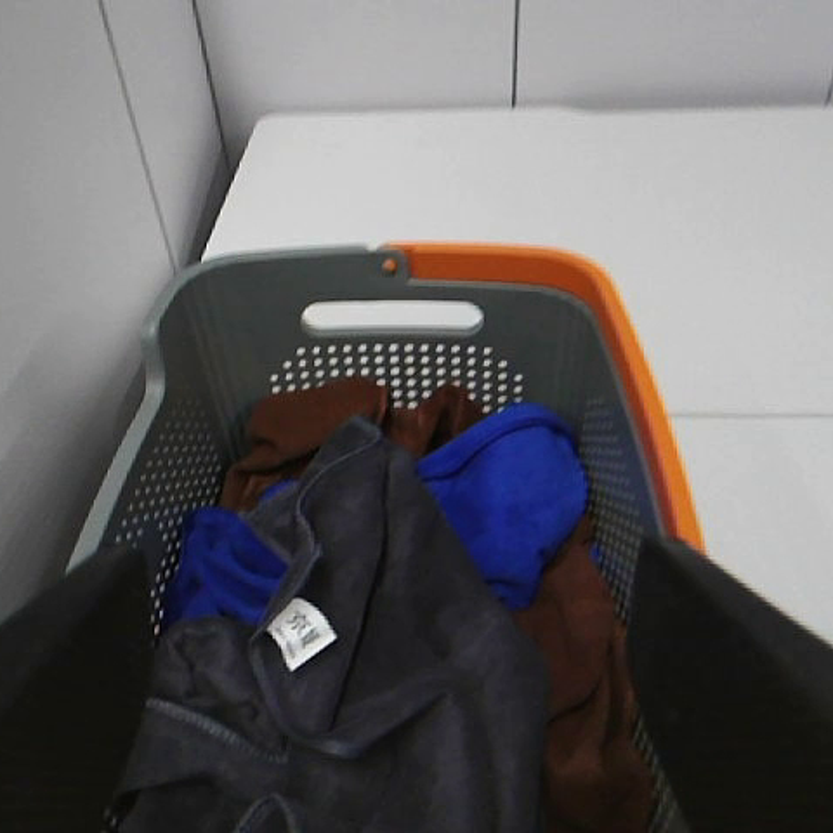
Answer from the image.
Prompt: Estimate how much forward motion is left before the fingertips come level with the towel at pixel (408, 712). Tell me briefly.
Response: Approximately 19.3 centimetres.

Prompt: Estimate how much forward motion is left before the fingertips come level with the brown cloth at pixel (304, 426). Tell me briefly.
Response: Approximately 40.9 centimetres.

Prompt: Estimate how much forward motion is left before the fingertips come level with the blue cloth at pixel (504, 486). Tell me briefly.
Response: Approximately 34.1 centimetres.

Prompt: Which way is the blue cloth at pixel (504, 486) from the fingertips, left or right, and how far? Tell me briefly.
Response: Looks like 7.3 centimetres right.

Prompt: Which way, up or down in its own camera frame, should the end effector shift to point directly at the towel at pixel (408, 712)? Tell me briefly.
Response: Nudge it down.

